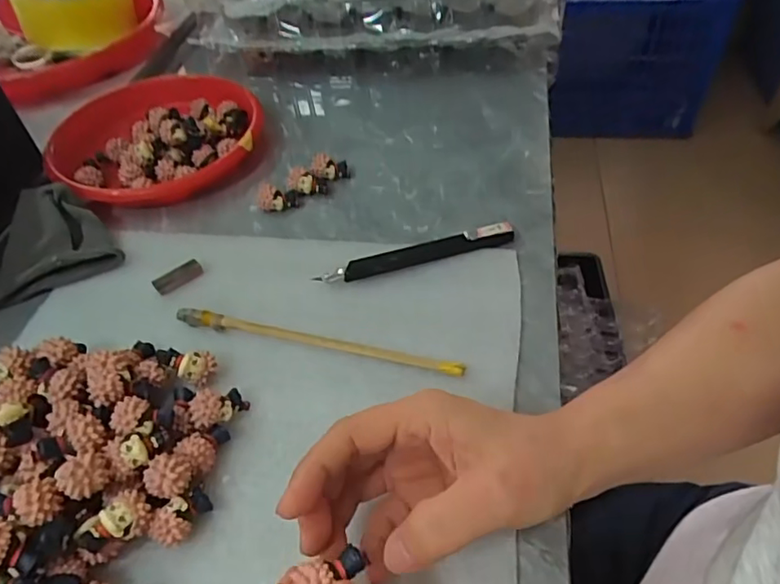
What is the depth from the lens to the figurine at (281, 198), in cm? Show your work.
Edges: (257, 197), (299, 197)
Real size across the line of sight ≈ 3.2 cm
Size in the image = 299 − 257 = 42 px
Focal length ≈ 570 px
Distance from the camera = focal length × real size / size in the image = 570 × 3.2 / 42 = 43.4 cm
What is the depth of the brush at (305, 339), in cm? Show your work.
Edges: (175, 313), (466, 368)
Real size across the line of sight ≈ 17.9 cm
Size in the image = √((466 − 175)² + (368 − 313)²) = 296 px
Distance from the camera = focal length × real size / size in the image = 570 × 17.9 / 296 = 34.5 cm
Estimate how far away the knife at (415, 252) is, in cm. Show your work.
Edges: (313, 280), (513, 231)
Real size across the line of sight ≈ 14.2 cm
Size in the image = √((513 − 313)² + (280 − 231)²) = 206 px
Distance from the camera = focal length × real size / size in the image = 570 × 14.2 / 206 = 39.3 cm
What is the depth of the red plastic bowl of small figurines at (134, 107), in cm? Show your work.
Edges: (44, 164), (264, 120)
Real size across the line of sight ≈ 19.3 cm
Size in the image = √((264 − 44)² + (164 − 120)²) = 224 px
Distance from the camera = focal length × real size / size in the image = 570 × 19.3 / 224 = 49.1 cm
